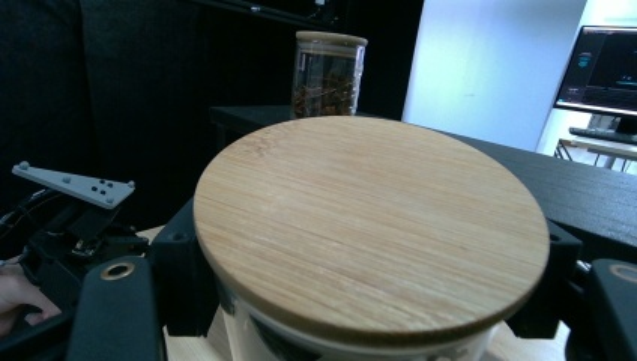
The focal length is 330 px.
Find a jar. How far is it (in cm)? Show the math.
Location: (331, 53)
Endpoints: (293, 73), (359, 79)
Span in the image = √((359 - 293)² + (79 - 73)²) = 66 px
True span ≈ 6.3 cm
Depth = focal length × true span / span in the image = 330 × 6.3 / 66 = 31.5 cm
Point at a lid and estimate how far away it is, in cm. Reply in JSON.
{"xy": [314, 36], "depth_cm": 28.5}
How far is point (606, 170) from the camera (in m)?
0.286
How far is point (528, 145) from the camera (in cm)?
156.4
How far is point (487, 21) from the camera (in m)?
1.568
